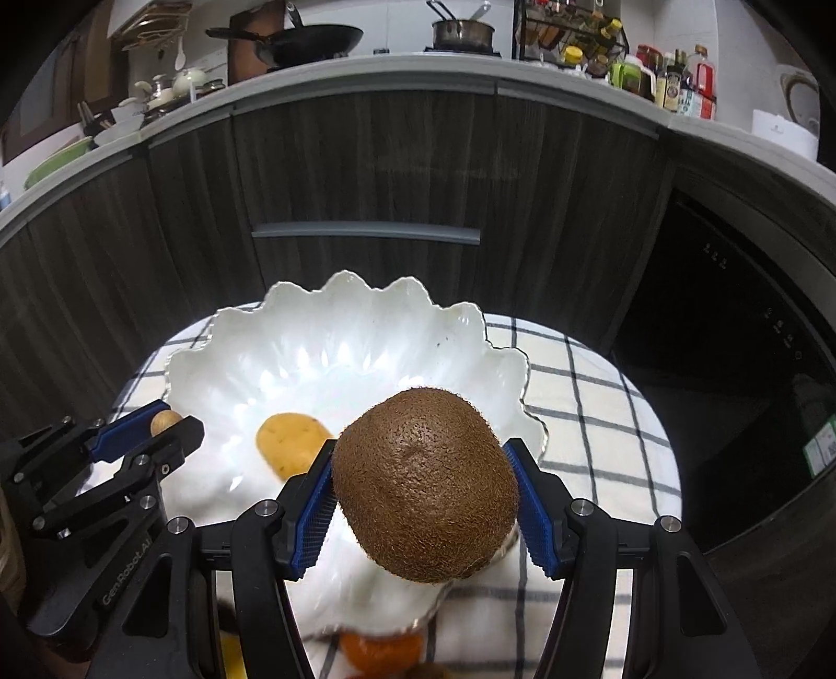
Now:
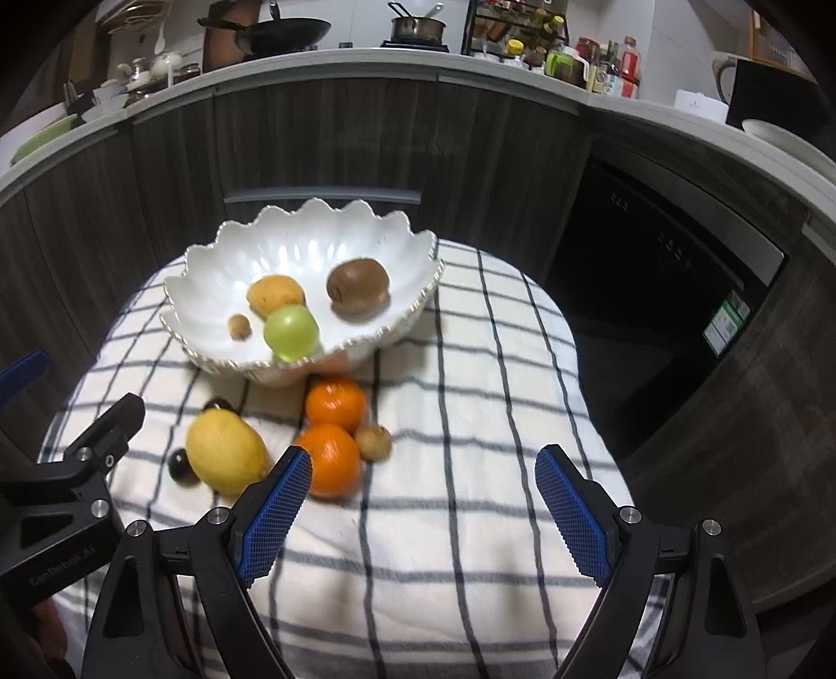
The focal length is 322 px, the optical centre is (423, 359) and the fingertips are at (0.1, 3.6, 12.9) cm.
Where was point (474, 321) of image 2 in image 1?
[568, 458]
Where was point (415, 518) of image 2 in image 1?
out of view
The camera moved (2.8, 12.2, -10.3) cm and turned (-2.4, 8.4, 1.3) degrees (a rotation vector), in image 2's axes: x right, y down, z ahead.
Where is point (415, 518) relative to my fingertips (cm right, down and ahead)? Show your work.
Same point in image 1: out of view, so can't triangulate
Depth by eye ~ 20.0 cm
Right of the camera ~ -0.5 cm
Down from the camera ~ 10.8 cm
Offset = (right, down, depth) - fingertips = (-0.5, 10.8, 20.0) - (0.1, 3.6, 12.9) = (-0.6, 7.2, 7.1) cm
Between the fingers? no
